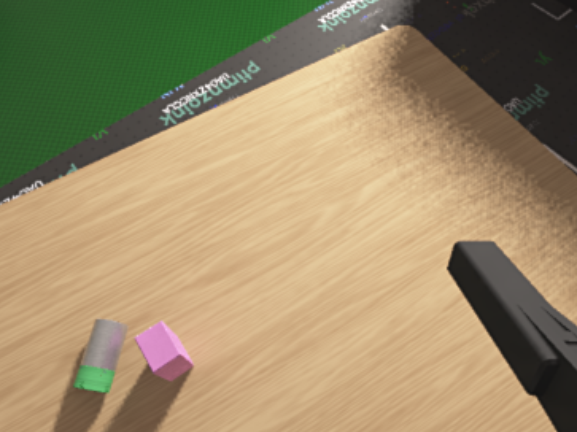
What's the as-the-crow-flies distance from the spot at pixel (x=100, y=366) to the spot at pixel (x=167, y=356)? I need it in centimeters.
approx. 6.7 cm
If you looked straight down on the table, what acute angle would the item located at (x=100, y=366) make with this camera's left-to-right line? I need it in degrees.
approx. 83 deg
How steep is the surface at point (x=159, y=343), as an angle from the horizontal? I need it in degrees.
approx. 0 deg
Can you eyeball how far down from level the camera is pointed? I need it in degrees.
approx. 63 deg
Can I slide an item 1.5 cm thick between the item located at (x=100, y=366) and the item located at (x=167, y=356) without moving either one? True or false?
true
